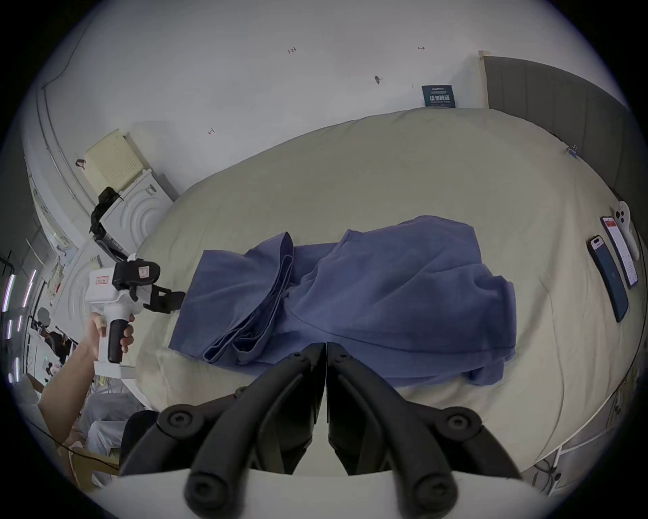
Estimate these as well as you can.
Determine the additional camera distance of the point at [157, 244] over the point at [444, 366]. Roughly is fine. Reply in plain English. With the point at [444, 366] set to zero depth, the point at [157, 244] sits at 495 millimeters.
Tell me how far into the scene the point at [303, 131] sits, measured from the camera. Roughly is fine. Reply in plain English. The camera is separated from the point at [303, 131] by 875 millimeters.
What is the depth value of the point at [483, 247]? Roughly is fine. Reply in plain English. The distance between the lens and the point at [483, 247] is 182 millimeters.
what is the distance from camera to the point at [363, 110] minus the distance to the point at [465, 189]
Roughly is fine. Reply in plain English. The camera's distance to the point at [363, 110] is greater than its distance to the point at [465, 189] by 516 millimeters.
